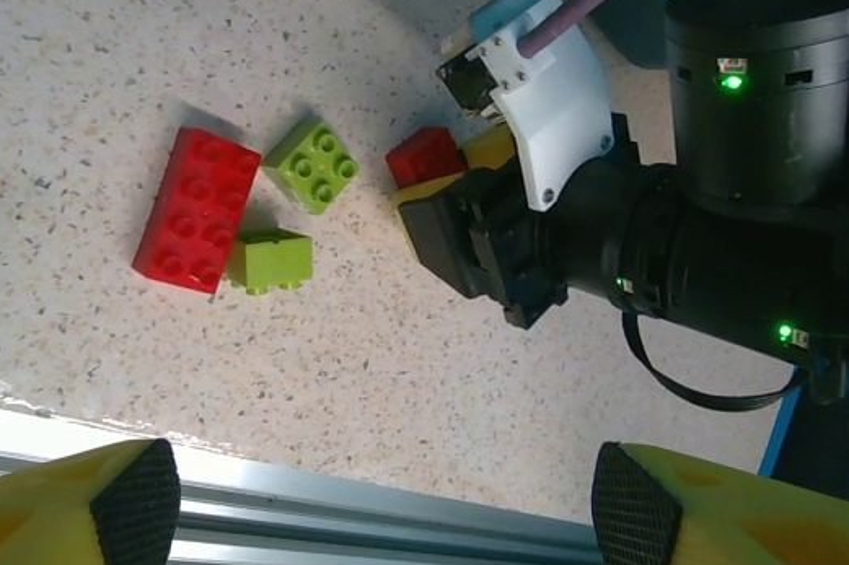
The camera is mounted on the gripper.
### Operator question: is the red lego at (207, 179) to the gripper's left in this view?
Yes

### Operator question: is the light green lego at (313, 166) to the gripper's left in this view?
Yes

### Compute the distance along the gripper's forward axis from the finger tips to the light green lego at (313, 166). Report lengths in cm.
19.9 cm

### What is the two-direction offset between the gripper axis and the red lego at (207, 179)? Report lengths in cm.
Left by 7.3 cm, down by 2.2 cm

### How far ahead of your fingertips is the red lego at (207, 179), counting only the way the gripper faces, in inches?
6.8 in

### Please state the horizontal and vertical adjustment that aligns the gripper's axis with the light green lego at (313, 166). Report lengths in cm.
Left by 3.3 cm, down by 2.7 cm

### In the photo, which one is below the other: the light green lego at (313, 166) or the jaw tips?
The jaw tips

